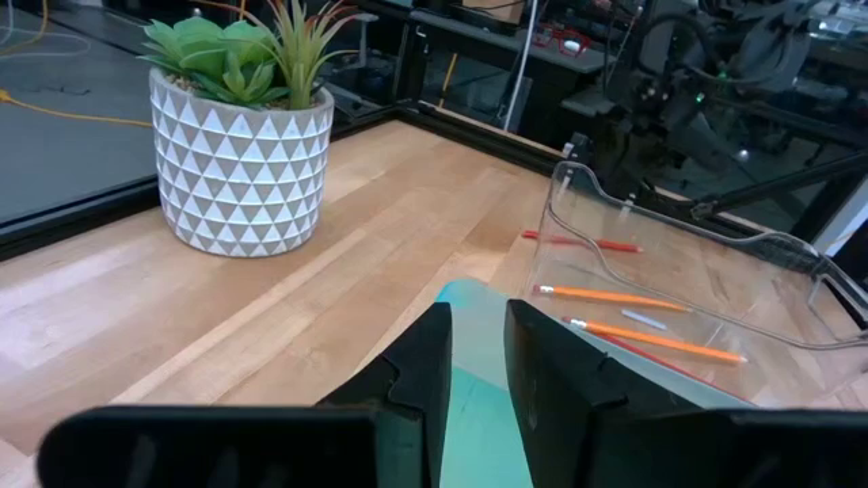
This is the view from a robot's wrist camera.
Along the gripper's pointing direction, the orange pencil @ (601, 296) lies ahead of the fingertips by 29.7 centimeters.
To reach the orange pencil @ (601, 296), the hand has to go right.
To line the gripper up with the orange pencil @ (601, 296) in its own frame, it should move 15.1 centimeters to the right and 13.8 centimeters down.
